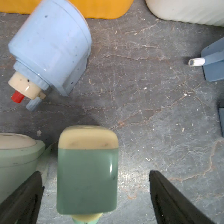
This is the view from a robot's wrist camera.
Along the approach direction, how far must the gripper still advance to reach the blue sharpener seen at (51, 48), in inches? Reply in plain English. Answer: The approach-axis offset between the TCP and the blue sharpener seen at (51, 48) is 1.7 in.
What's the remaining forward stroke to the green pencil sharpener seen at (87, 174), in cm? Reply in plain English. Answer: Counting only the direction the gripper points, the green pencil sharpener seen at (87, 174) is ahead of the jaw tips by 0.6 cm.
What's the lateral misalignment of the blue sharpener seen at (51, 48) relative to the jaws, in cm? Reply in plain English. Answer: The lateral shift required before the jaws line up with the blue sharpener seen at (51, 48) is 3.3 cm left.
